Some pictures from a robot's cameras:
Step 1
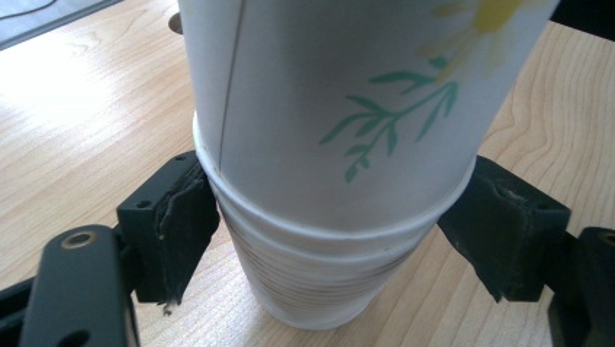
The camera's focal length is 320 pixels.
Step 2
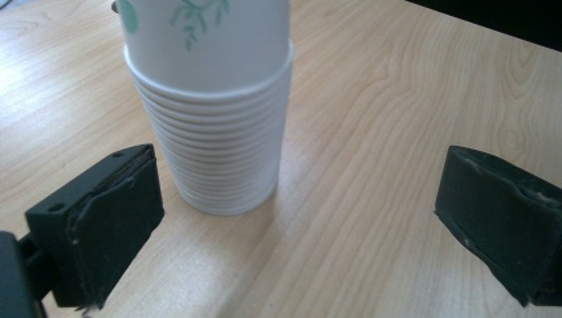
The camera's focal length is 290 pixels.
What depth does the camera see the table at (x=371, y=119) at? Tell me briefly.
Somewhere near 250 millimeters.
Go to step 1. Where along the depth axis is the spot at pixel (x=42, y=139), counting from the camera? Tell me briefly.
About 216 millimeters.
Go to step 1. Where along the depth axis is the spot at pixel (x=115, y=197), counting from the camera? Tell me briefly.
Maybe 192 millimeters.
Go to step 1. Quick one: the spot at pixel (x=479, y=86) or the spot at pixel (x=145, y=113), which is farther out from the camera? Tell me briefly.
That's the spot at pixel (x=145, y=113).
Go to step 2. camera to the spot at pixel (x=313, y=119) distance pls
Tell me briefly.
Around 243 millimeters.
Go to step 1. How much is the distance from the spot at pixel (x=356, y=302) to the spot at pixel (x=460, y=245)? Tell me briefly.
Looks like 37 millimeters.
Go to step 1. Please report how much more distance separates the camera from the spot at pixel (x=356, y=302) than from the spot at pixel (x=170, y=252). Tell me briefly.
Roughly 26 millimeters farther from the camera.
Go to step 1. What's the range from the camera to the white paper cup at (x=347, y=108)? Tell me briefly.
Somewhere near 42 millimeters.
